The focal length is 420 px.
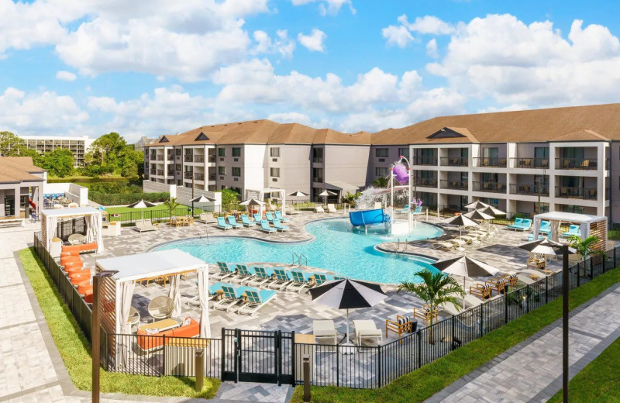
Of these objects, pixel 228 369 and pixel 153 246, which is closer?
pixel 228 369

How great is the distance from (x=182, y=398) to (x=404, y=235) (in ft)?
83.8

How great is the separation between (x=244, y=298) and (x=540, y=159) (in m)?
33.1

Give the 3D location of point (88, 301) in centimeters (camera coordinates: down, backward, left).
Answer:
(374, -1574, 825)

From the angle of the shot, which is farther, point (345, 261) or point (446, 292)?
point (345, 261)

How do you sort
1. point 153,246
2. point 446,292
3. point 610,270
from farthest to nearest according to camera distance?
point 153,246 → point 610,270 → point 446,292

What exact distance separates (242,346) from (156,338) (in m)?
2.56

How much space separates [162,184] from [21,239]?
29.1m

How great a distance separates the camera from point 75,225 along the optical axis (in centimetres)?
2877

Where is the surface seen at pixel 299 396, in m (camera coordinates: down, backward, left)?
(4.78, -10.37, 0.26)

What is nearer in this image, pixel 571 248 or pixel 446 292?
pixel 446 292

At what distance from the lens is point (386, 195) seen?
159 ft

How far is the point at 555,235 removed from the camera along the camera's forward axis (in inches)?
1045

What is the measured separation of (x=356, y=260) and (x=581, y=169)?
23097 mm

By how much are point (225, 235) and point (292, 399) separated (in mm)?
24066

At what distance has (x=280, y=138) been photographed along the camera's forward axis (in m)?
54.4

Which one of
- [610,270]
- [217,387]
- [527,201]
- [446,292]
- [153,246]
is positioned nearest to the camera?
[217,387]

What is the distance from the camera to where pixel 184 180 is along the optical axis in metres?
62.9

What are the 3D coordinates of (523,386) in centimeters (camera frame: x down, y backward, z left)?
(475, -1085, -549)

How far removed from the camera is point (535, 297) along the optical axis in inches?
658

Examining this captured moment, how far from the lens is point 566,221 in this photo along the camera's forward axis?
2492 centimetres

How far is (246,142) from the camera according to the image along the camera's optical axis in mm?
52875

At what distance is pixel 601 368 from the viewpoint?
38.9 feet
